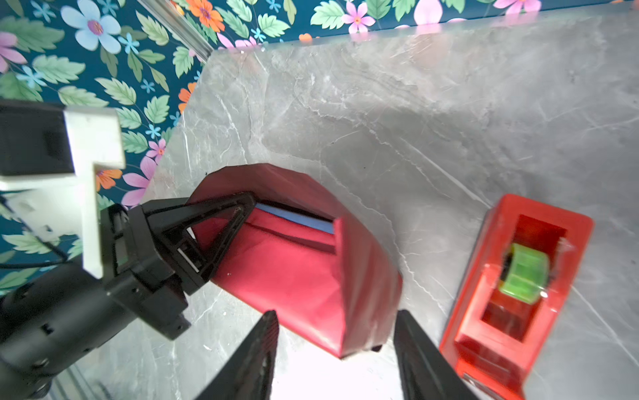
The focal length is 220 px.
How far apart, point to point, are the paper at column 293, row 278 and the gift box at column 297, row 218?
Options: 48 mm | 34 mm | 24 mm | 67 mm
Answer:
48 mm
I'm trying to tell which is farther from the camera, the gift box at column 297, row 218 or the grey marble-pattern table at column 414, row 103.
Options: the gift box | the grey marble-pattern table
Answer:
the grey marble-pattern table
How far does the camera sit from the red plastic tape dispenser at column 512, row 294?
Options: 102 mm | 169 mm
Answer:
169 mm
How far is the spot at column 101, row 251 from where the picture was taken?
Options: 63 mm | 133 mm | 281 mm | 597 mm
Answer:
133 mm
